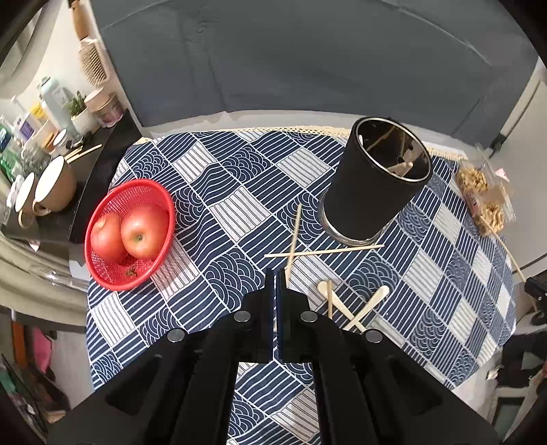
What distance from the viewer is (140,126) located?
17.21 inches

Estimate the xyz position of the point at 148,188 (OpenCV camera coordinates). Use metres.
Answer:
(-0.199, -0.055, 0.291)

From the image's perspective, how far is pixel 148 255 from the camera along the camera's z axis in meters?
0.25

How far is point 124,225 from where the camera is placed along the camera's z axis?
233mm

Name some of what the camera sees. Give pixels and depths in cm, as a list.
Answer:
- red basket [102, 274]: 23.3 cm
- black utensil cup [372, 191]: 20.7 cm

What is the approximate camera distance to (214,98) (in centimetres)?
40.4

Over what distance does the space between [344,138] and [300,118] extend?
0.375ft

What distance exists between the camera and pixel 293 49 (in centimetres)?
30.4

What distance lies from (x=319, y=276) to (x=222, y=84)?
1.374ft

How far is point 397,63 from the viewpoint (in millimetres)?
298

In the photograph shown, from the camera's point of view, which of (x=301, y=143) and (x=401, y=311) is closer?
(x=401, y=311)

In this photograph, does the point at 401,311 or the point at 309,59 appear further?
the point at 309,59

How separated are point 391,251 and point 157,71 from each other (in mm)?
576

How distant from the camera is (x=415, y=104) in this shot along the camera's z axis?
1.281ft

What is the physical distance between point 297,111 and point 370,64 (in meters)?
0.21

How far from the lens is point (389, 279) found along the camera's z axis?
0.29m

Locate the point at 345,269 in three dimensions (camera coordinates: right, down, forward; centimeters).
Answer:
(10.6, 7.0, 30.0)

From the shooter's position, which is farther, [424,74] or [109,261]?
[424,74]
